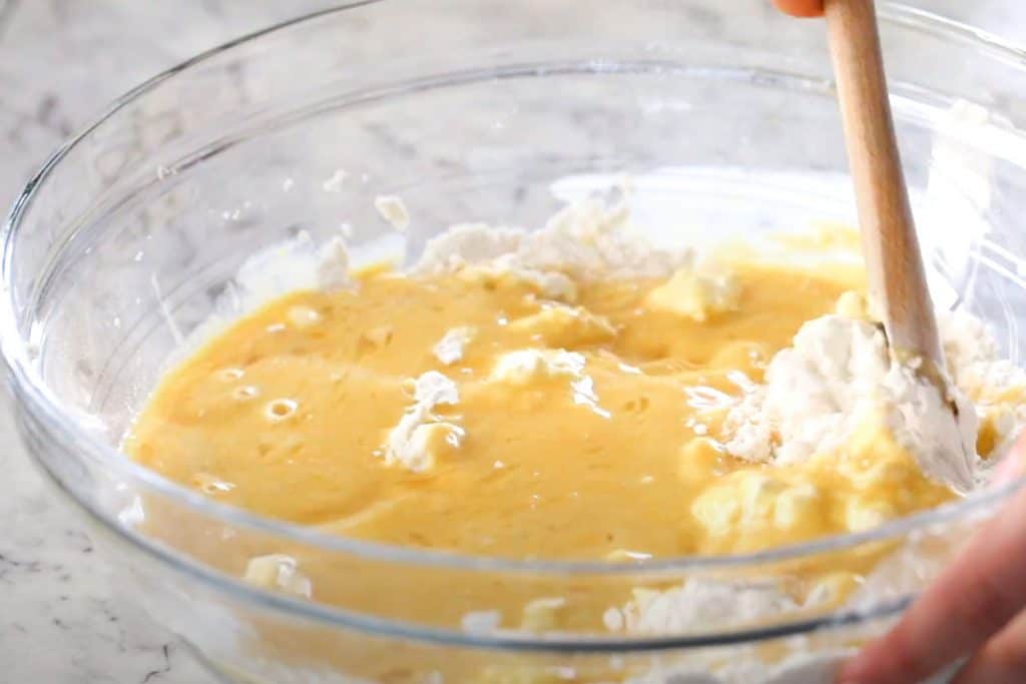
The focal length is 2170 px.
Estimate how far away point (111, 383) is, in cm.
59.4
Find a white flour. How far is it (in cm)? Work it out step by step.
Position in the image: (850, 400)
Opposite edges: (749, 392), (977, 425)
Size in the image = sqrt((977 - 749)**2 + (425 - 392)**2) = 230 px
Physical size ~ 5.9 cm
Depth = focal length * physical size / size in the image = 2170 * 5.9 / 230 = 55.7 cm
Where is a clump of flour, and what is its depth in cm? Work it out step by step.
Position in the image: (557, 250)
Opposite edges: (424, 252), (690, 250)
Size in the image = sqrt((690 - 424)**2 + (252 - 250)**2) = 266 px
Physical size ~ 8.1 cm
Depth = focal length * physical size / size in the image = 2170 * 8.1 / 266 = 66.1 cm
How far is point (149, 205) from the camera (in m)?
0.625
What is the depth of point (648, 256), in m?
0.663
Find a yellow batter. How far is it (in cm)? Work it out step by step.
Position in the image: (520, 420)
Opposite edges: (151, 408), (951, 494)
Size in the image = sqrt((951 - 151)**2 + (494 - 408)**2) = 805 px
Physical size ~ 21.2 cm
Depth = focal length * physical size / size in the image = 2170 * 21.2 / 805 = 57.1 cm
